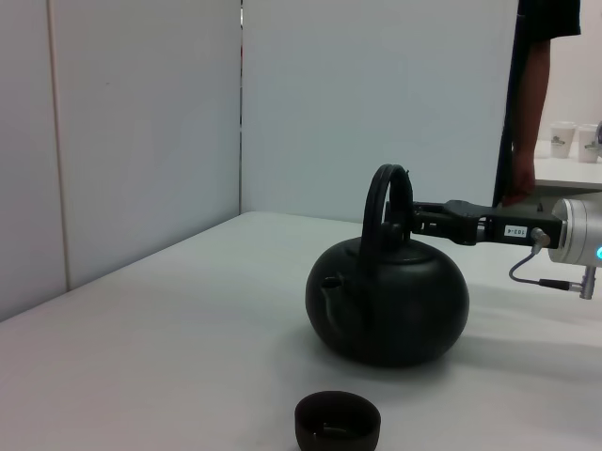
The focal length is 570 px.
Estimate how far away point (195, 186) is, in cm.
82.3
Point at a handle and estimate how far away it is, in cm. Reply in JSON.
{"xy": [391, 174], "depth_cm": 44.6}
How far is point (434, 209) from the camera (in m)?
0.51
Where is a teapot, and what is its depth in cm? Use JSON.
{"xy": [388, 296], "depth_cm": 42.0}
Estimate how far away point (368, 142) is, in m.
0.88
